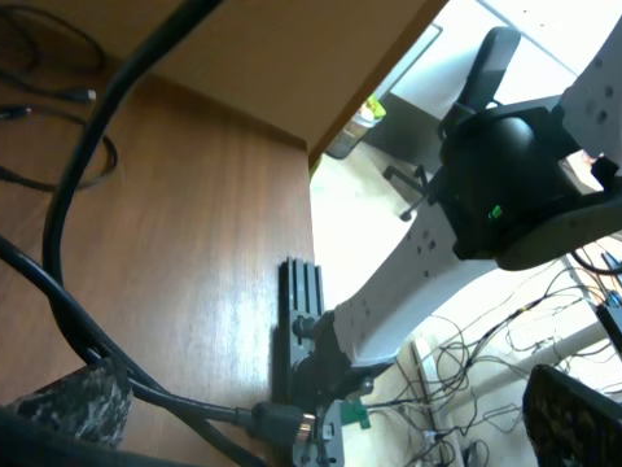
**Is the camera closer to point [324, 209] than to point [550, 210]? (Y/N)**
N

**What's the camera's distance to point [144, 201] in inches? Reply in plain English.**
The range from the camera to point [144, 201] is 24.3 inches.

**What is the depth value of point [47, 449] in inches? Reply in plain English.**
Point [47, 449] appears at a camera distance of 2.8 inches.

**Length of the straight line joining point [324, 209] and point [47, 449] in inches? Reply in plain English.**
The distance of point [324, 209] from point [47, 449] is about 89.8 inches.

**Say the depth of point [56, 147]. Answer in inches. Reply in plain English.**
Measured from the camera, point [56, 147] is 23.5 inches away.

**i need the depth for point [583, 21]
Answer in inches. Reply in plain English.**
Along the camera's viewing axis, point [583, 21] is 92.9 inches out.

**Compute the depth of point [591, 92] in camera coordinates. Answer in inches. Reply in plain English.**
Relative to the camera, point [591, 92] sits at a depth of 9.1 inches.

